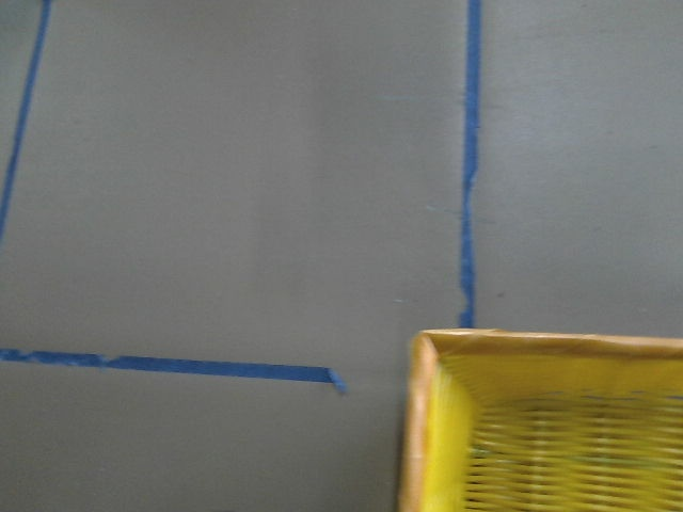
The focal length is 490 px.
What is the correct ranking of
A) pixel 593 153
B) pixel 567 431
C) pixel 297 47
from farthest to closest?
pixel 297 47 → pixel 593 153 → pixel 567 431

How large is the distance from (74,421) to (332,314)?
0.22 metres

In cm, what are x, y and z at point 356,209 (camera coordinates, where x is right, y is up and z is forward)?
(1.0, 3.3, 36.5)

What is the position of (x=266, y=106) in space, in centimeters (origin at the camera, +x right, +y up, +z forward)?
(-6.2, 12.1, 40.2)

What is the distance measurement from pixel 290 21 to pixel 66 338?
0.32m

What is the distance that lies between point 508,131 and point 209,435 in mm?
304

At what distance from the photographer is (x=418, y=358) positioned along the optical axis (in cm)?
26.0

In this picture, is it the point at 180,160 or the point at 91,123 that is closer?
the point at 180,160

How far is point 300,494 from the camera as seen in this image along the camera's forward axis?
0.33 meters

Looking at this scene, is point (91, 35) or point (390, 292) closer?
point (390, 292)

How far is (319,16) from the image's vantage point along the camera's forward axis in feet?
1.35

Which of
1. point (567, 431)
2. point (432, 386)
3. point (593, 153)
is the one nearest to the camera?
point (432, 386)

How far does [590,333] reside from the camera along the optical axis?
12.19 inches

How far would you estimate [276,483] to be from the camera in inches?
13.12

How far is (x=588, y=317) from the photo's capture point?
31.2cm

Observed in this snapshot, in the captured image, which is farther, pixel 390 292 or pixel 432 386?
pixel 390 292

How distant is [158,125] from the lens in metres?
0.42

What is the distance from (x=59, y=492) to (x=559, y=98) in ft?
1.53

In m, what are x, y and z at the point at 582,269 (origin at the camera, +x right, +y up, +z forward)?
(0.155, -0.010, 0.319)

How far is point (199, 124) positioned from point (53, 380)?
23.7 cm

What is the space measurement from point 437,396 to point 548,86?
235 millimetres

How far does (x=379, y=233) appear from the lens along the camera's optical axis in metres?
0.36

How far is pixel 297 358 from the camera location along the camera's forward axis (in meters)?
0.35
